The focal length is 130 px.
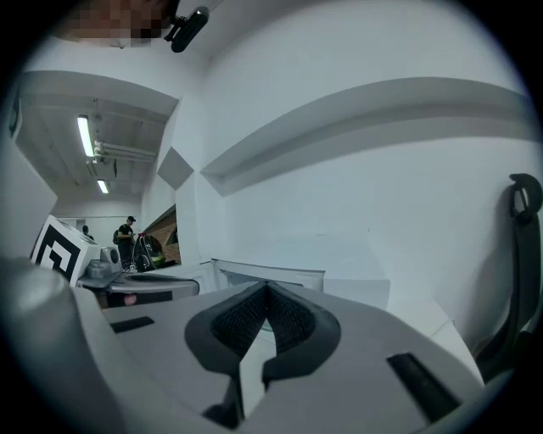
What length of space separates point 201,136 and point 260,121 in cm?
50.0

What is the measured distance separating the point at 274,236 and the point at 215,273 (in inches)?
11.96

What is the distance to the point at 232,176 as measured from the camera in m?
0.746

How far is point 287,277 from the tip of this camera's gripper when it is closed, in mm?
149

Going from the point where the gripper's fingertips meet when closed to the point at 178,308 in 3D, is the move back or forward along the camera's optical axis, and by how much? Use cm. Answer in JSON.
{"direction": "back", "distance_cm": 5.5}

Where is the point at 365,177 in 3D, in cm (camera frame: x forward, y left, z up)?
(37.3, -32.6, 13.9)

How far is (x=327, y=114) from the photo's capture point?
1.196 feet

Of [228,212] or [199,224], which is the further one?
[228,212]

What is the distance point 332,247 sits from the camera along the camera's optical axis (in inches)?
17.40

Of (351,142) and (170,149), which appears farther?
(170,149)

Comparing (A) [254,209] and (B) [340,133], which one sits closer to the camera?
(B) [340,133]

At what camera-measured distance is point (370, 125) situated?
33.9 centimetres

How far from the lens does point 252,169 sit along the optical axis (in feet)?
2.142

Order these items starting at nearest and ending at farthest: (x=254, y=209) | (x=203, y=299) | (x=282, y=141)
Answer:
(x=203, y=299), (x=282, y=141), (x=254, y=209)

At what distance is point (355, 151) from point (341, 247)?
1.161ft

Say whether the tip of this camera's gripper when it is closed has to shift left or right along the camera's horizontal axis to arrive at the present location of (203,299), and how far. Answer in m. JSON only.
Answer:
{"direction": "left", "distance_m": 0.035}

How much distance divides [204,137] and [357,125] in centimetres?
79.4

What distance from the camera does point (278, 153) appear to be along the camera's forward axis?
56.3cm

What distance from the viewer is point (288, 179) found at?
0.538 meters

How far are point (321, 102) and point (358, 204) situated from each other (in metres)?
0.362

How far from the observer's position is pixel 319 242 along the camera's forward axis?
47.0 cm

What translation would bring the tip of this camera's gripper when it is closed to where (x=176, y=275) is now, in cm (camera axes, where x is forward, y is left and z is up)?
(17.3, 24.6, -10.1)

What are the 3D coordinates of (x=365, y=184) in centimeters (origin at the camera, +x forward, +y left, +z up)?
(37.4, -32.5, 11.5)

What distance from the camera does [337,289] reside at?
156 millimetres

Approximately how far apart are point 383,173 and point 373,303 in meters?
0.414

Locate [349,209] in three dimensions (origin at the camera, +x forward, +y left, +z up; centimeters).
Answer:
(40.7, -27.8, 2.8)

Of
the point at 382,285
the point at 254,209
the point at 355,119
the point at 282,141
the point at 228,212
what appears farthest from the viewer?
the point at 228,212
